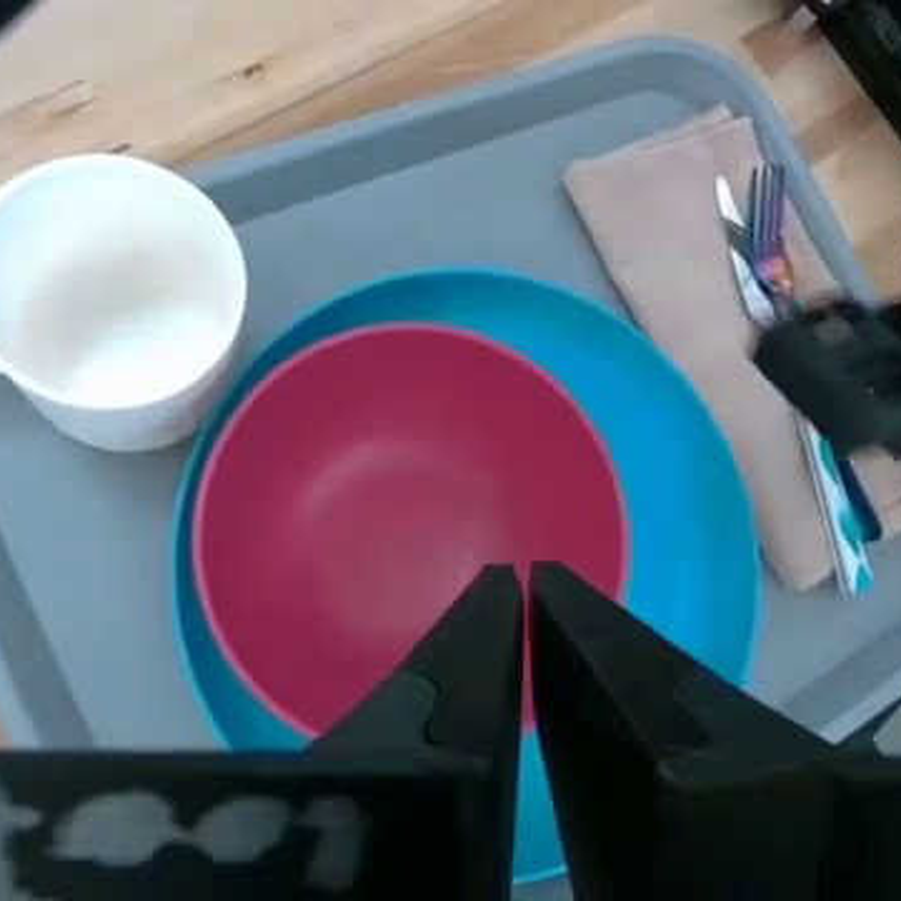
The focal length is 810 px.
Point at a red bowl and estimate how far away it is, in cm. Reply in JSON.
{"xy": [411, 466], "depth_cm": 34.0}
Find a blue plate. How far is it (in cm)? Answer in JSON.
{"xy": [694, 549], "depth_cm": 38.0}
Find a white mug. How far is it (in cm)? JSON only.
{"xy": [93, 301], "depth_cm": 31.1}
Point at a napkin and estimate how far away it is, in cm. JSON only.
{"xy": [639, 188], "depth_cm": 42.5}
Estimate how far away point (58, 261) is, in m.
0.287
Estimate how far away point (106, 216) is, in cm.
28.5
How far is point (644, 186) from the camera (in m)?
0.426
